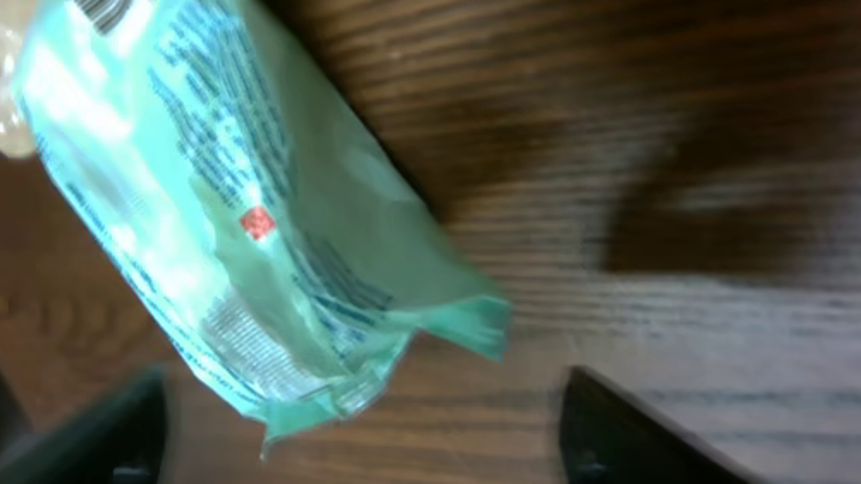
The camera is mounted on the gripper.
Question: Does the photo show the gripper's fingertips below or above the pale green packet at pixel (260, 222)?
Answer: below

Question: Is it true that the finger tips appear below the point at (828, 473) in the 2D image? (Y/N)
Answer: N

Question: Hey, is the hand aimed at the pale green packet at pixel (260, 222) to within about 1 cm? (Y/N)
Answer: N

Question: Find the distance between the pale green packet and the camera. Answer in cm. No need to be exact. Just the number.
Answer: 10

